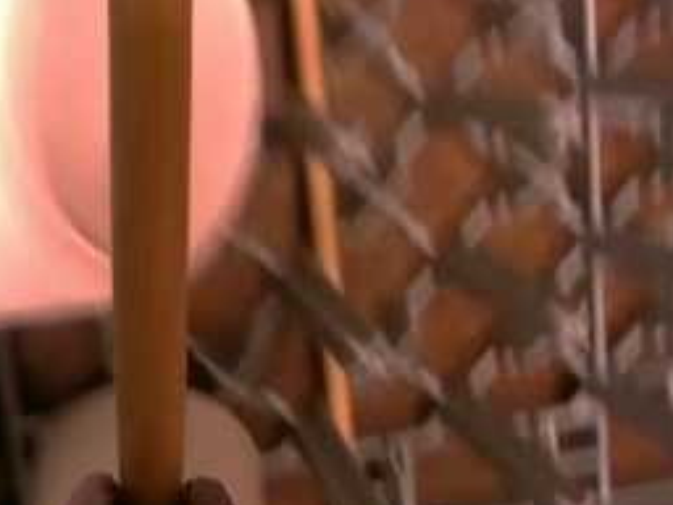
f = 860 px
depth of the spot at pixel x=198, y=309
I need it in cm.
29.6
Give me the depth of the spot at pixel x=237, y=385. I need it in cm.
30.0
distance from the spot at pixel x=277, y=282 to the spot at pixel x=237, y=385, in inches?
1.5
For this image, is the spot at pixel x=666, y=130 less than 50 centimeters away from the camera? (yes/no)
Yes
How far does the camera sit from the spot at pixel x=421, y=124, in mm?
301
